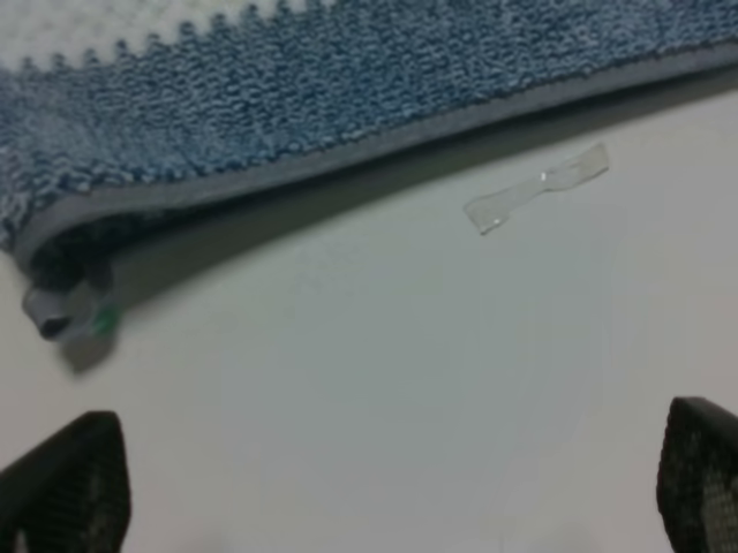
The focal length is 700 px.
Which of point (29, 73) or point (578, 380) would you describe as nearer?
point (29, 73)

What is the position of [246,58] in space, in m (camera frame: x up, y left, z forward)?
(0.057, 0.032, 0.183)

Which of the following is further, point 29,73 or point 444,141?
point 444,141

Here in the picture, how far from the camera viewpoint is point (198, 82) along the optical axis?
18.1 cm

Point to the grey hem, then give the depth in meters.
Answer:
[346,157], 0.184 meters

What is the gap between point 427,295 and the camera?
0.199 m

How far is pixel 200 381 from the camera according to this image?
0.627 ft

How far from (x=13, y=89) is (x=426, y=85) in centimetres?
10.2

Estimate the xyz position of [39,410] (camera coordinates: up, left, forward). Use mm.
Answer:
(-35, 87, 186)

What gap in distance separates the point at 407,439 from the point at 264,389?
0.042 m

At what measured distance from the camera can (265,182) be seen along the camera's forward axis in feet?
0.583

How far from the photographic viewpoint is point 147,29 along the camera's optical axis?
0.181 m

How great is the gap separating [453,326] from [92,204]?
0.328ft

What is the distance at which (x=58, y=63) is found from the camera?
17.7 cm

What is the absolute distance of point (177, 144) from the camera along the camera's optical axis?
17.7cm

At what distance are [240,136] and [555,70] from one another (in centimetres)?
8.5

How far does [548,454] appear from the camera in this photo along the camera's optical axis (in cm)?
20.2
